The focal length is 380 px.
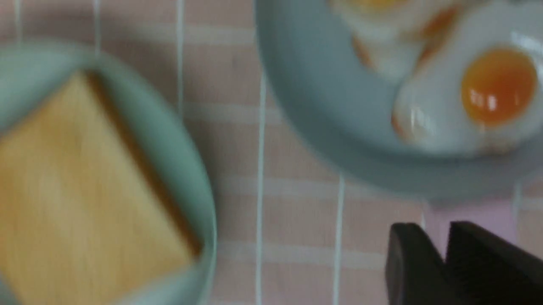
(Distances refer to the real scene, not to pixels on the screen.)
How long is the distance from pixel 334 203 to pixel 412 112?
0.226 feet

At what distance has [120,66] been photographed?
22.7 cm

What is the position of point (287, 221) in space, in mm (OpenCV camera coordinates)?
(5, 39, 237)

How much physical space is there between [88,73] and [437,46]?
18.7 centimetres

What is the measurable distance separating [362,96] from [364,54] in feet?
0.07

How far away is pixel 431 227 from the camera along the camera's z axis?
21.1cm

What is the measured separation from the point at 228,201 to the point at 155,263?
0.180 ft

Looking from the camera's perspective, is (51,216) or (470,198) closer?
(470,198)

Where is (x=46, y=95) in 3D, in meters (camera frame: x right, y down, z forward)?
(-0.139, -0.038, 0.230)

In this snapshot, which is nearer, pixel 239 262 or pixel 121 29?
pixel 121 29

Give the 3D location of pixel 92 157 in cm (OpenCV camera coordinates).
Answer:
(-10.3, -0.1, 21.4)

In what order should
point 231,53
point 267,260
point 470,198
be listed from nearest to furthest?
point 470,198 < point 231,53 < point 267,260

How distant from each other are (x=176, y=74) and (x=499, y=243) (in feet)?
0.61

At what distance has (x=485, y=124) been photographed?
200mm

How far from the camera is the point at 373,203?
9.02 inches

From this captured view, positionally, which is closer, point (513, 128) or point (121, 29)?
point (513, 128)

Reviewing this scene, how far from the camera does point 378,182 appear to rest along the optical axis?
8.25 inches

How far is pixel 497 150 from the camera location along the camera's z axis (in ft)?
0.67

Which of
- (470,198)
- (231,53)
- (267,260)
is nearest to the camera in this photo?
(470,198)

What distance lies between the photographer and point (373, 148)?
0.22m

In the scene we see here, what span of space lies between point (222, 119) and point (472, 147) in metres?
0.14

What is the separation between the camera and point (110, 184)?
216 millimetres

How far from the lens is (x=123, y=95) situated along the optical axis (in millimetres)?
222
